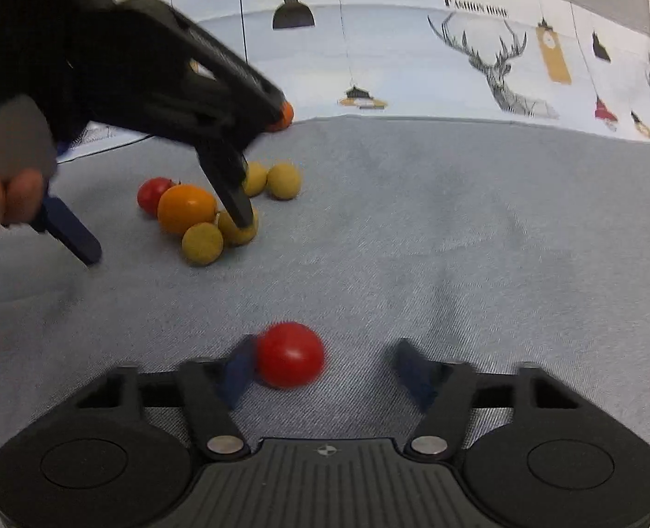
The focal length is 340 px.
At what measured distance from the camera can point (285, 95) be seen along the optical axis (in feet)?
1.295

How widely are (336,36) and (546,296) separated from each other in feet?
1.357

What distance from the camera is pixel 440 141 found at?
314mm

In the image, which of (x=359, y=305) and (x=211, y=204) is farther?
(x=211, y=204)

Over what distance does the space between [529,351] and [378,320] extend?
3.21 inches

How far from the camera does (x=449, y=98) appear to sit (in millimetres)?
399

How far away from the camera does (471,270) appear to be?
0.633ft

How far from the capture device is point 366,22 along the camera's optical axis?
15.49 inches

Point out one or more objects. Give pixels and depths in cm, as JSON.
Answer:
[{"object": "lone red tomato", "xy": [289, 354], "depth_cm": 12.1}]

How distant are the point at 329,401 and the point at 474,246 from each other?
5.34 inches

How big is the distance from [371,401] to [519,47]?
58.1 cm

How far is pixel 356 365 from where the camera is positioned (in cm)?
15.1

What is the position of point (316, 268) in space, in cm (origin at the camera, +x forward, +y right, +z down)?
(19.4, -0.5, 0.3)

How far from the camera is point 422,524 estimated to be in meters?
0.038

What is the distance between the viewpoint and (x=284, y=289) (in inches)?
7.23

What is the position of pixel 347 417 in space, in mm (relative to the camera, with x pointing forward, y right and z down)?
(134, 9, 63)

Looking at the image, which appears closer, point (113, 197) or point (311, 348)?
point (311, 348)

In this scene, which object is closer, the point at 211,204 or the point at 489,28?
the point at 211,204
